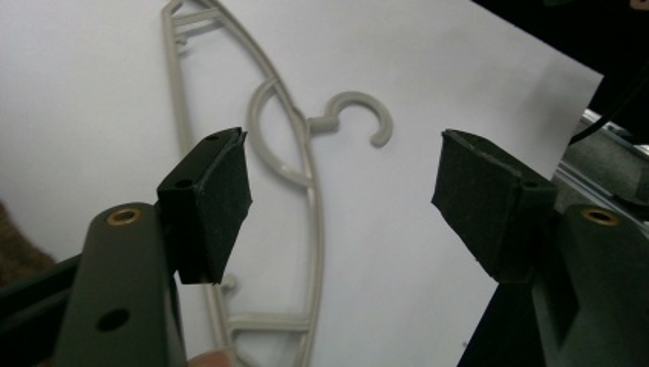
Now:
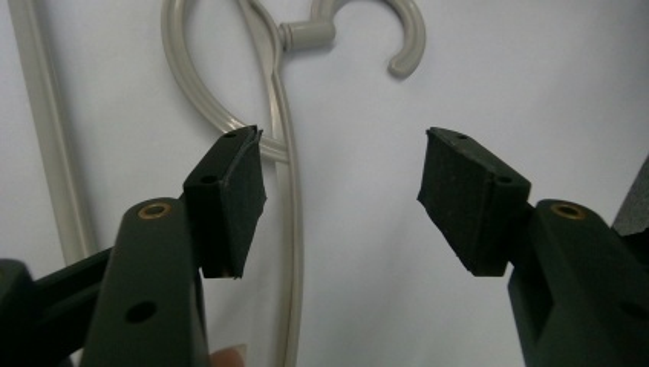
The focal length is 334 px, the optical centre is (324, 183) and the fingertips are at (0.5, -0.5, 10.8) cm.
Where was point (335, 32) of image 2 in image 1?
[339, 122]
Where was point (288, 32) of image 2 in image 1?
[313, 122]
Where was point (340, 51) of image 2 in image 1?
[342, 133]
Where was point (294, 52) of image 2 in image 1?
[316, 133]
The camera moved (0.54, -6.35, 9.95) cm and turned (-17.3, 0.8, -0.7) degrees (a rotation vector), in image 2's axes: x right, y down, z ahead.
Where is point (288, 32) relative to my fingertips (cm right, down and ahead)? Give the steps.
Match in image 1: (313, 122)
Lens distortion: small
Corrected for the turn = (313, 122) rotated by (17.3, -0.8, 0.7) degrees = (308, 8)
Parallax in y = 8 − 32 = -24 px
Pixels from centre = 8 − 183 = -175 px
Depth = (focal length × move down − pixels from centre × move ahead) ÷ parallax = (334 × (-6.35) − (-175) × 9.95) ÷ (-24) = (-2120.9 − (-1741.25)) ÷ (-24) = -379.65 ÷ (-24) = 15.8 cm
Right of the camera = (x − centre x) × depth ÷ focal length = (288 − 324) × 15.8 ÷ 334 = -1.7 cm
Down from the camera = (y − centre y) × depth ÷ focal length = (32 − 183) × 15.8 ÷ 334 = -7.1 cm
From the fingertips = (right, down, depth) − fingertips = (-1.7, -7.1, 15.8) − (0.5, -0.5, 10.8) = (-2.2, -6.6, 5.0) cm
Would the fingertips close on that exact spot? no
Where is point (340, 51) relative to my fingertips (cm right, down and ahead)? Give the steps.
Match in image 1: (342, 133)
Lens distortion: small
Corrected for the turn = (342, 133) rotated by (17.3, -0.8, 0.7) degrees = (340, 22)
Parallax in y = 22 − 51 = -29 px
Pixels from centre = 22 − 183 = -161 px
Depth = (focal length × move down − pixels from centre × move ahead) ÷ parallax = (334 × (-6.35) − (-161) × 9.95) ÷ (-29) = (-2120.9 − (-1601.95)) ÷ (-29) = -518.95 ÷ (-29) = 17.9 cm
Right of the camera = (x − centre x) × depth ÷ focal length = (340 − 324) × 17.9 ÷ 334 = 0.9 cm
Down from the camera = (y − centre y) × depth ÷ focal length = (51 − 183) × 17.9 ÷ 334 = -7.1 cm
From the fingertips = (right, down, depth) − fingertips = (0.9, -7.1, 17.9) − (0.5, -0.5, 10.8) = (0.4, -6.6, 7.1) cm
Would the fingertips close on that exact spot? no
